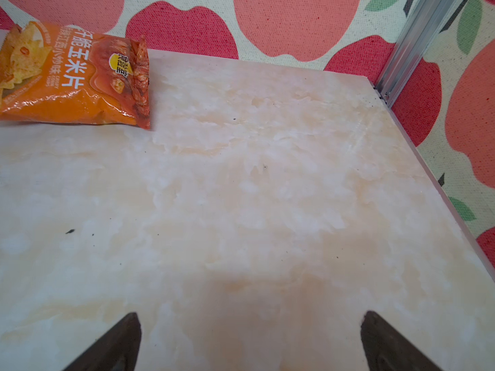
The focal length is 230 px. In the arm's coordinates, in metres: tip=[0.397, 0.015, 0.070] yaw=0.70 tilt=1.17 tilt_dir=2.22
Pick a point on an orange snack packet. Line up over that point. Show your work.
Orange snack packet: pixel (63, 74)
Going straight down, the gripper lands at: (237, 350)
Error right in the picture ~ -0.175 m
Error up in the picture ~ 0.192 m
Picture right, in the arm's axes = (cos(yaw), sin(yaw)) = (cos(0.70), sin(0.70)) = (0.765, 0.644)
Picture up, in the arm's axes = (-sin(yaw), cos(yaw)) = (-0.644, 0.765)
Move = error right * picture right + error up * picture up = -0.175 * (0.765, 0.644) + 0.192 * (-0.644, 0.765) = (-0.258, 0.034) m
Goal = tip + move = (0.397, 0.015) + (-0.258, 0.034) = (0.139, 0.049) m
Length of the move = sqrt((-0.258)**2 + 0.034**2) = 0.260 m
Already lined up (within 0.02 m)? 0.260 >= 0.02, so no
